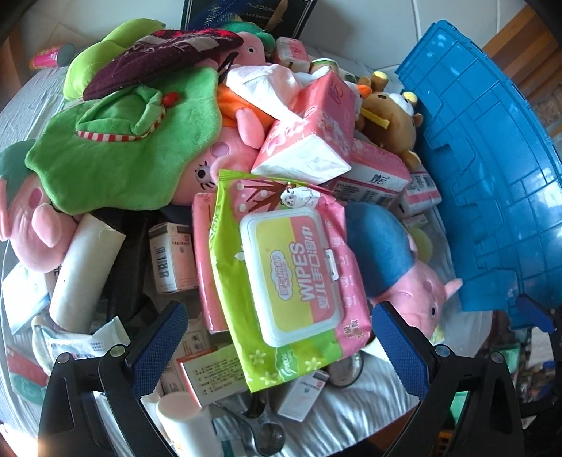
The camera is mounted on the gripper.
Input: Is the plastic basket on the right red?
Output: No, the plastic basket on the right is blue.
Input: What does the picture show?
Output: A gripper is held over a cluttered pile of plush toys, boxes, bottles and packaged items, with a blue basket to the right.
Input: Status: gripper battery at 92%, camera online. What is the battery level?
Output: 92%
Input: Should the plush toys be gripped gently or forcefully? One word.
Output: Gently
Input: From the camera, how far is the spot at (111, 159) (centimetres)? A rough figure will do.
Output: The camera is 14 cm from the spot at (111, 159).
